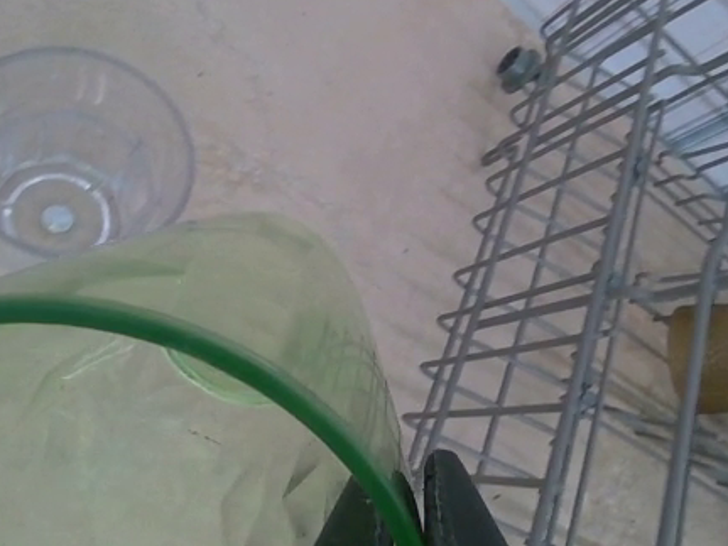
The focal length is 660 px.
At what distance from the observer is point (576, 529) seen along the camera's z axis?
0.425 metres

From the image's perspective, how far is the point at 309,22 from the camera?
418 millimetres

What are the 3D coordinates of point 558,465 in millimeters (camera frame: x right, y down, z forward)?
(68, 67, 228)

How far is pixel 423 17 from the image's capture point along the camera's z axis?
1.532 feet

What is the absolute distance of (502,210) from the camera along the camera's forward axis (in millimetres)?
458

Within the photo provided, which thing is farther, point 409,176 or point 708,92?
point 708,92

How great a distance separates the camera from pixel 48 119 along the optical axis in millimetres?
320

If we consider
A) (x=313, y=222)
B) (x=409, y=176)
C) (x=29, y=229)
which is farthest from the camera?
(x=409, y=176)

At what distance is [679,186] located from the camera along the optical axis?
571mm

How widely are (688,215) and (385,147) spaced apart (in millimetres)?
309

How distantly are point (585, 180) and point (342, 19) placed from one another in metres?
0.224

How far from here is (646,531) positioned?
45.6 centimetres

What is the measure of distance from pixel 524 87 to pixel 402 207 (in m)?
0.155

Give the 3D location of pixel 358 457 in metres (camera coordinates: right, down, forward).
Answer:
(0.000, 0.021, 0.076)

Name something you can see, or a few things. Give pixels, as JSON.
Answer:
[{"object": "translucent green cup", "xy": [117, 445]}, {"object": "clear cup", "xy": [70, 149]}]

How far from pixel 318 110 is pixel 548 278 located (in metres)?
0.198

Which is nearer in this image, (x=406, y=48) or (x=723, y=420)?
(x=406, y=48)

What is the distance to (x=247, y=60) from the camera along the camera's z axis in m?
0.391
